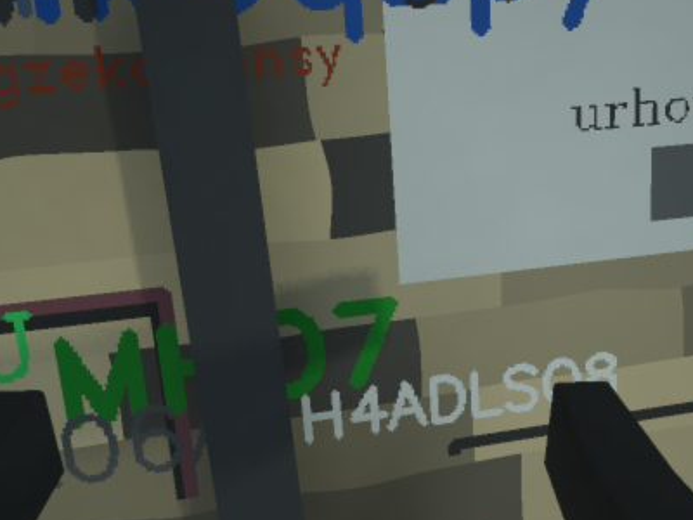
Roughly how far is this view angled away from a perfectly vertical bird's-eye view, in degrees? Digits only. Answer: 16
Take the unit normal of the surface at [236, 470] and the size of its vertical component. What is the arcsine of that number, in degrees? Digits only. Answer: 90
